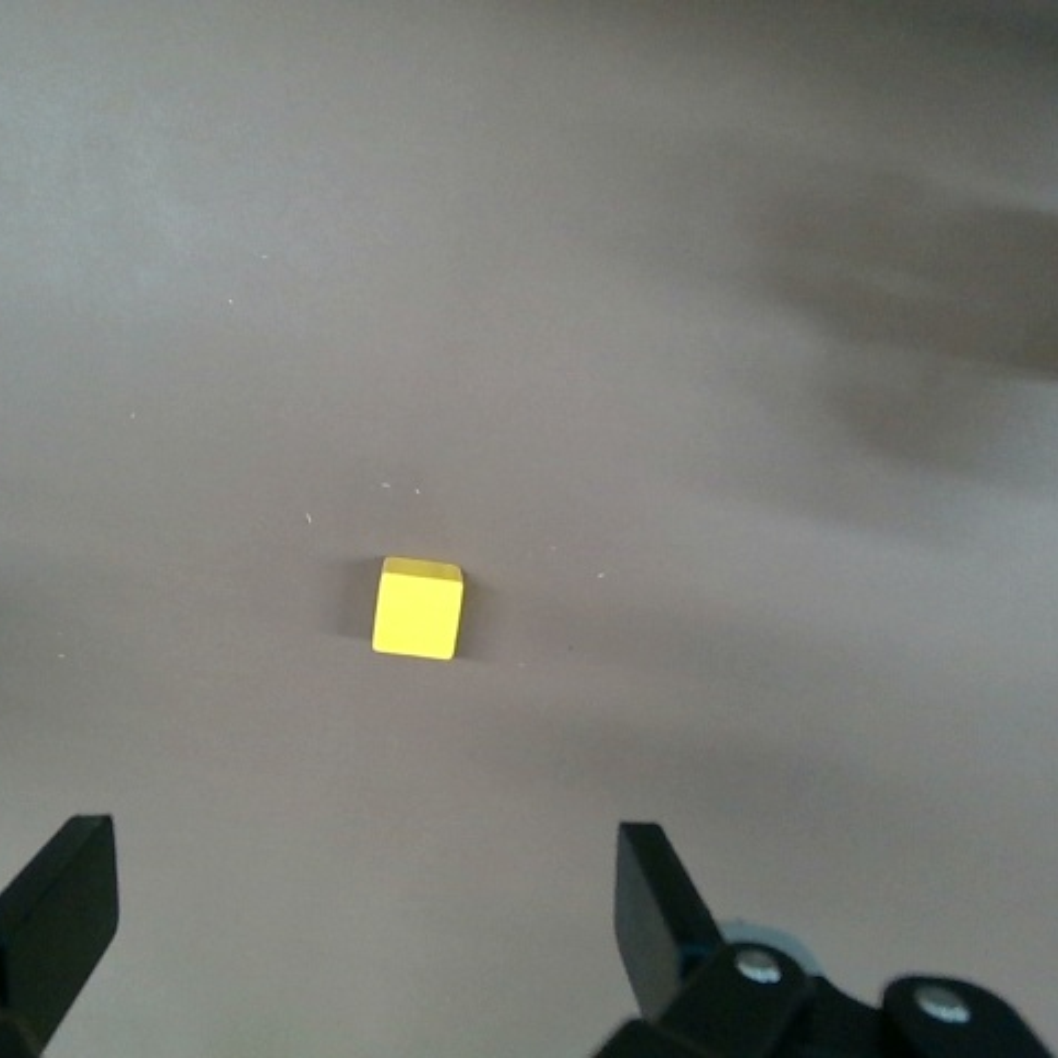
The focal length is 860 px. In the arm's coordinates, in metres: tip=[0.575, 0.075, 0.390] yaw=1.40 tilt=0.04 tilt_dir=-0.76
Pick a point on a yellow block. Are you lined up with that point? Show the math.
Yellow block: pixel (422, 594)
Spot straight below the gripper: (421, 533)
Offset right in the image: about 0.001 m
Offset up in the image: about -0.029 m
Image right, in the arm's axes = (cos(yaw), sin(yaw)) = (cos(1.40), sin(1.40)) = (0.170, 0.985)
Image up, in the arm's axes = (-sin(yaw), cos(yaw)) = (-0.985, 0.170)
Move = offset right * image right + offset up * image up = 0.001 * (0.170, 0.985) + (-0.029) * (-0.985, 0.170) = (0.029, -0.004) m
New position = tip + move = (0.575, 0.075) + (0.029, -0.004) = (0.604, 0.071) m
Distance to move = sqrt(0.029^2 + (-0.004)^2) = 0.029 m
Lined up (within 0.02 m)? 0.029 >= 0.02, so no
